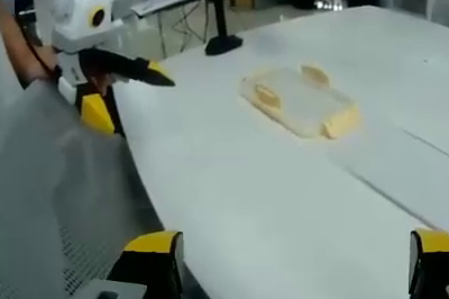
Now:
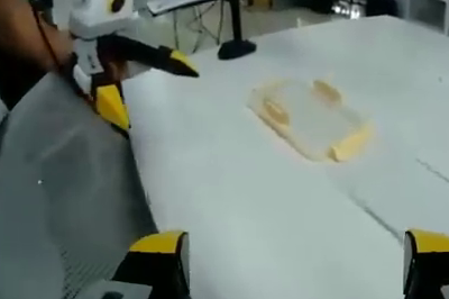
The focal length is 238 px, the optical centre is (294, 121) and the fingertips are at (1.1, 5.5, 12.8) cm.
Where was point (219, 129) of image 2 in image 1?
[211, 118]
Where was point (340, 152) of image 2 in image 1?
[332, 129]
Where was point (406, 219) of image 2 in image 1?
[405, 189]
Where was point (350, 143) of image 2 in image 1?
[341, 121]
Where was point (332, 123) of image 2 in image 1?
[322, 103]
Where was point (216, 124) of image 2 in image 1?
[208, 114]
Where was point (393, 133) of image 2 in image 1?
[383, 110]
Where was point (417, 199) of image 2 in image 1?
[413, 170]
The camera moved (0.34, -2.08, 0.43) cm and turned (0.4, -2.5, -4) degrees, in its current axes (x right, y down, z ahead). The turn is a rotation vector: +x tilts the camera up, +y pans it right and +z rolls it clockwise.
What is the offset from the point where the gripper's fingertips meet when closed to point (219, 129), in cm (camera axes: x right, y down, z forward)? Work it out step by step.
Same point in image 1: (211, 118)
Lens distortion: small
Without the rotation = (211, 118) rotated by (-0.4, 2.5, 4) degrees = (223, 114)
Disparity in y = 114 - 129 = -15 px
Pixels from centre = 114 - 121 = -7 px
Depth = (focal length × move down - pixels from centre × move ahead) / disparity = (238 × (-2.08) - (-7) × 0.43) / (-15) = (-495.04 - (-3.01)) / (-15) = -492.03 / (-15) = 32.8 cm
Right of the camera ≈ -10.7 cm
Down from the camera ≈ 1.2 cm
From the fingertips = (right, down, depth) - fingertips = (-10.7, 1.2, 32.8) - (1.1, 5.5, 12.8) = (-11.8, -4.3, 20.0) cm
Between the fingers? no
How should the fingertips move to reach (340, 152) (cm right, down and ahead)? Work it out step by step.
Same point in image 1: (332, 129)
Lens distortion: small
Without the rotation = (332, 129) rotated by (-0.4, 2.5, 4) degrees = (342, 134)
Disparity in y = 134 - 152 = -18 px
Pixels from centre = 134 - 121 = 13 px
Depth = (focal length × move down - pixels from centre × move ahead) / disparity = (238 × (-2.08) - 13 × 0.43) / (-18) = (-495.04 - 5.59) / (-18) = -500.63 / (-18) = 27.8 cm
Right of the camera = (x - centre x) × depth / focal length = (340 - 294) × 27.8 / 238 = 5.4 cm
Down from the camera = (y - centre y) × depth / focal length = (152 - 121) × 27.8 / 238 = 3.6 cm
From the fingertips = (right, down, depth) - fingertips = (5.4, 3.6, 27.8) - (1.1, 5.5, 12.8) = (4.3, -1.9, 15.0) cm
Between the fingers? no
